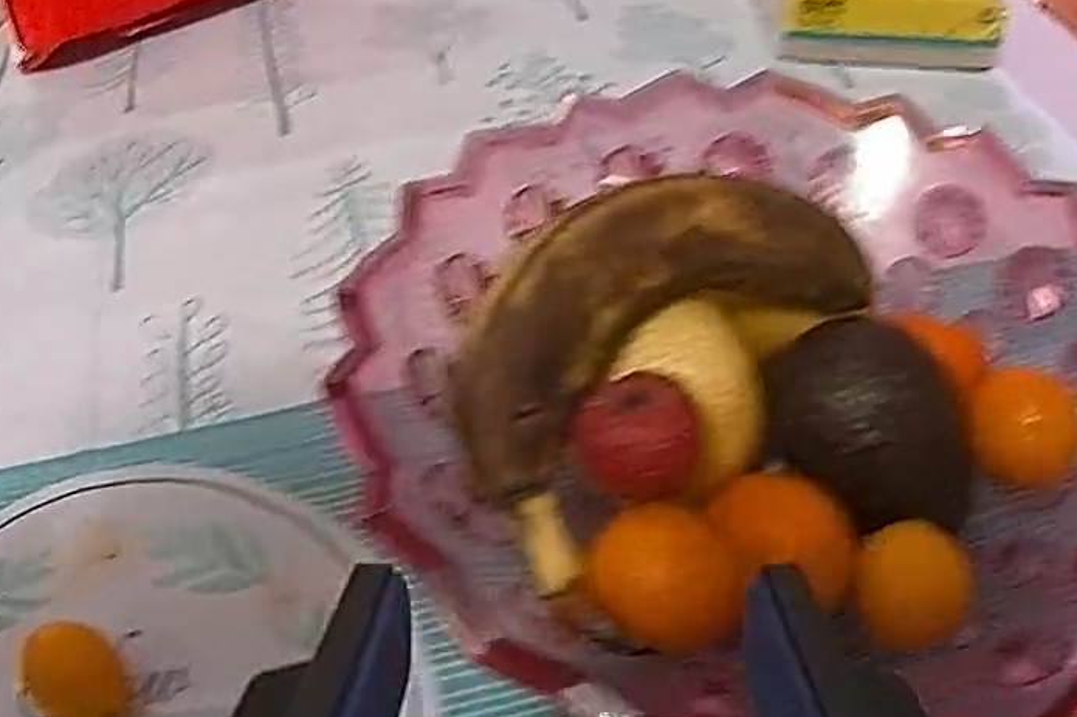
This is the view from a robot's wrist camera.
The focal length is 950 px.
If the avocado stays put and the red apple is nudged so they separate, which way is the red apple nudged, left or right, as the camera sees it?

left

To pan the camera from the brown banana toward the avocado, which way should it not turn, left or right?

left

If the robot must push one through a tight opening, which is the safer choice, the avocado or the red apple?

the red apple

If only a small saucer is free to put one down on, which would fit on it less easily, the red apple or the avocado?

the avocado

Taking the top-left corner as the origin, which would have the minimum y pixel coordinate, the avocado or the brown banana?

the brown banana

